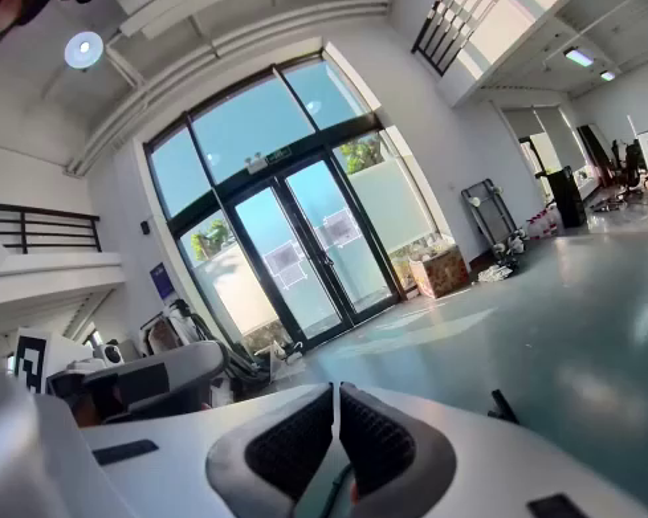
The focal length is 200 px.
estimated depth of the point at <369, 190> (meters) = 2.81
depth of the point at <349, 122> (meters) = 2.76
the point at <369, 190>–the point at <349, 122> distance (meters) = 1.09
